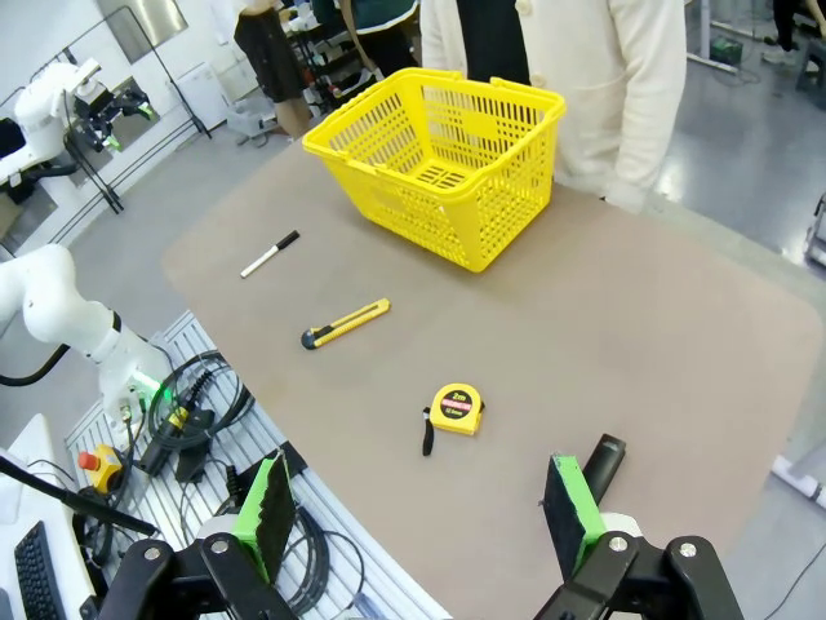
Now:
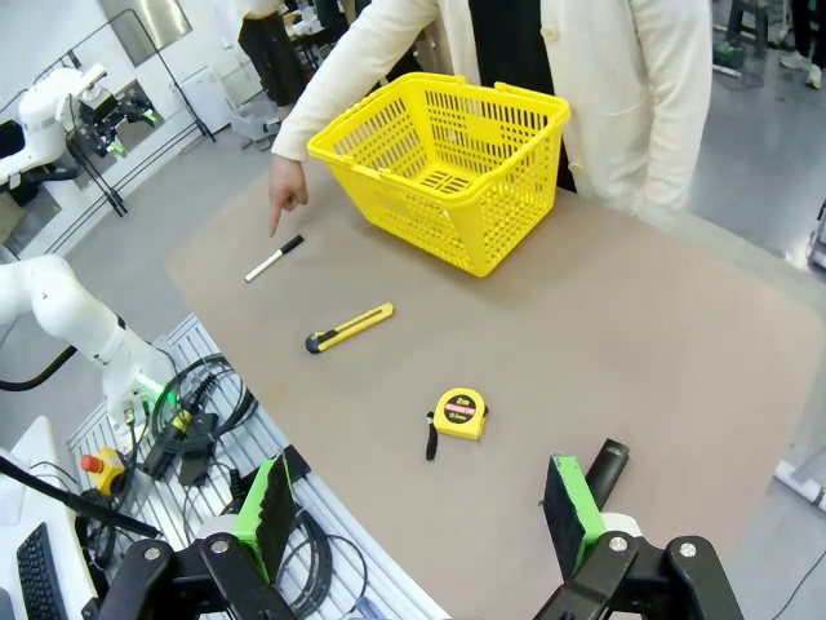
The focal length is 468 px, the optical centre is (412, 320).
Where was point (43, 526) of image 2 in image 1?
[40, 524]
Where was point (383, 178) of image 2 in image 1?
[379, 174]
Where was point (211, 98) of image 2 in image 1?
[207, 95]
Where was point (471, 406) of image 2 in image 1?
[467, 401]
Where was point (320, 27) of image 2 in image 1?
[316, 23]
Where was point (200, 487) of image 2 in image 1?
[197, 484]
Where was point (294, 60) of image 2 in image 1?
[291, 56]
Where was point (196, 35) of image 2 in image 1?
[192, 32]
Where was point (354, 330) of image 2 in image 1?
[350, 325]
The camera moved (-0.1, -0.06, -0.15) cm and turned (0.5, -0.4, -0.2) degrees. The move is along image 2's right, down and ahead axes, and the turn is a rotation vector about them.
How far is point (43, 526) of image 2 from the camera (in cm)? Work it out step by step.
In image 1: (40, 524)
Lens distortion: too large to triangulate
Depth ~ 72.4 cm
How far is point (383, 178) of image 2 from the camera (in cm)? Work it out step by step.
In image 1: (379, 174)
Lens distortion: small
Without the rotation = (379, 174) rotated by (-0.5, 0.4, 0.2) degrees = (383, 178)
Disparity in x = 383 - 383 = 0 px, too small to triangulate
Depth ~ 59.1 cm
